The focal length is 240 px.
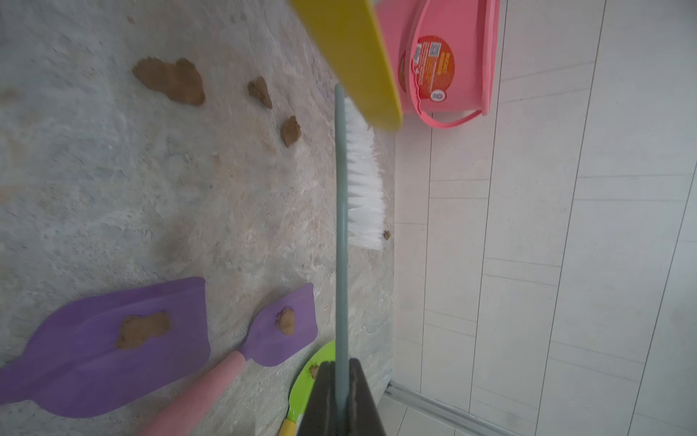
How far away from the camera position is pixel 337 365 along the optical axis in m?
0.08

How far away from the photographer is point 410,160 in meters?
0.57

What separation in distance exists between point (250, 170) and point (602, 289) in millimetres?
639

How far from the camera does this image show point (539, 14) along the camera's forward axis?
0.42 meters

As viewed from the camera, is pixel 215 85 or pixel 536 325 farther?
pixel 536 325

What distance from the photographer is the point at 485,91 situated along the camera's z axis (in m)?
0.33

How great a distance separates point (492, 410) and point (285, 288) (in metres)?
0.66

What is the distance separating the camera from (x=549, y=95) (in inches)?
16.99

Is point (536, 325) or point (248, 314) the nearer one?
point (248, 314)

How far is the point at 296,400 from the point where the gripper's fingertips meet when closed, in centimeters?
27.0

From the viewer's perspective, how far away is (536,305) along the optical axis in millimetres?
517

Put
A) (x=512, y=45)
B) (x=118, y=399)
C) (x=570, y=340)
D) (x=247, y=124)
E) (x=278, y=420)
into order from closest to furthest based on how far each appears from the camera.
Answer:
(x=118, y=399) < (x=247, y=124) < (x=278, y=420) < (x=512, y=45) < (x=570, y=340)

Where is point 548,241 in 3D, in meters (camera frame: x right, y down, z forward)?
(0.415, 0.020, 0.481)

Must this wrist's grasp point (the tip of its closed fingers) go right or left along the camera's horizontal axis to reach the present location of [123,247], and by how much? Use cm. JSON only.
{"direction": "left", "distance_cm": 13.8}

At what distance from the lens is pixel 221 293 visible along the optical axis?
0.715 ft

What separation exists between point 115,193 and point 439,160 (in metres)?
0.55

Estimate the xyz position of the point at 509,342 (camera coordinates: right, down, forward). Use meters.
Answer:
(0.393, 0.238, 0.560)

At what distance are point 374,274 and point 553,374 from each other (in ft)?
1.44

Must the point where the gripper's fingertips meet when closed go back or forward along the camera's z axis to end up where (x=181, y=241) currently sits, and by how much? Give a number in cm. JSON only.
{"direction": "forward", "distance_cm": 9.0}

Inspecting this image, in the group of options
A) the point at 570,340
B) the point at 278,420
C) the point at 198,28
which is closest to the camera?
the point at 198,28

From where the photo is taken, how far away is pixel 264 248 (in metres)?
0.26

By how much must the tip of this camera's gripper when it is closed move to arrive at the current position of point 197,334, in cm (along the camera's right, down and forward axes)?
(-11.2, 2.5, 9.9)

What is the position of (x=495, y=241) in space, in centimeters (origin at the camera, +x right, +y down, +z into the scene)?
(34.0, 2.0, 52.7)

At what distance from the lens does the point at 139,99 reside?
0.517 feet

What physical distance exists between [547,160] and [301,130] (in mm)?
460

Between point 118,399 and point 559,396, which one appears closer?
point 118,399

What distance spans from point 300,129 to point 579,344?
659 mm
